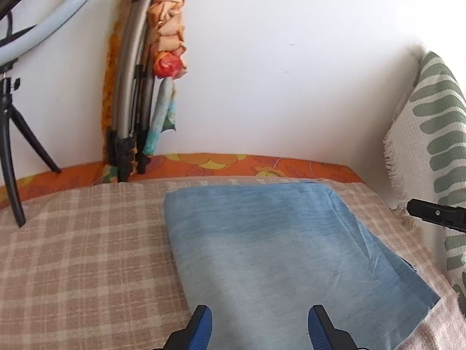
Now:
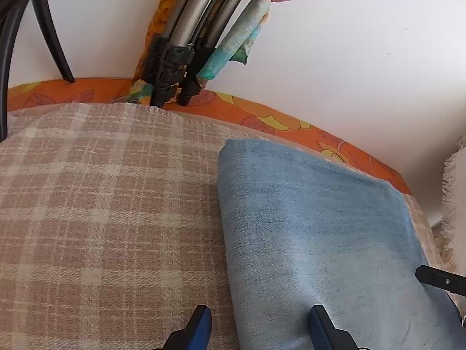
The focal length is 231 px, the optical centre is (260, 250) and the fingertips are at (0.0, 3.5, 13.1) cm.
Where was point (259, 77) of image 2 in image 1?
[190, 134]
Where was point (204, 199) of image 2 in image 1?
[163, 234]
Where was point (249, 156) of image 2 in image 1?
[178, 200]
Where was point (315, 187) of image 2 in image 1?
[229, 205]
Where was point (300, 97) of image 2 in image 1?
[228, 137]
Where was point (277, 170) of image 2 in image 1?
[197, 204]
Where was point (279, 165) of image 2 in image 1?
[198, 200]
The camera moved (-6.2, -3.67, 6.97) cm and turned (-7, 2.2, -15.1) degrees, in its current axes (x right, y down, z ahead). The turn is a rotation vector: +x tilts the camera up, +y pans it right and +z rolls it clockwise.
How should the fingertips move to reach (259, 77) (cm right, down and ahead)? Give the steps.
Match in image 1: (190, 134)
Lens distortion: too large to triangulate
Estimated depth ≈ 21.1 cm
Right of the camera ≈ -0.2 cm
Down from the camera ≈ -19.9 cm
From the fingertips = (right, down, depth) - fingertips = (-0.2, -19.9, 21.1) - (0.0, 3.5, 13.1) = (-0.2, -23.4, 8.0) cm
Between the fingers? no
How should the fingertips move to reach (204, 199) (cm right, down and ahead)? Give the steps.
Match in image 1: (163, 234)
Lens distortion: too large to triangulate
Estimated depth ≈ 15.0 cm
Right of the camera ≈ -3.8 cm
Down from the camera ≈ -3.5 cm
From the fingertips = (right, down, depth) - fingertips = (-3.8, -3.5, 15.0) - (0.0, 3.5, 13.1) = (-3.8, -7.0, 1.9) cm
Between the fingers? no
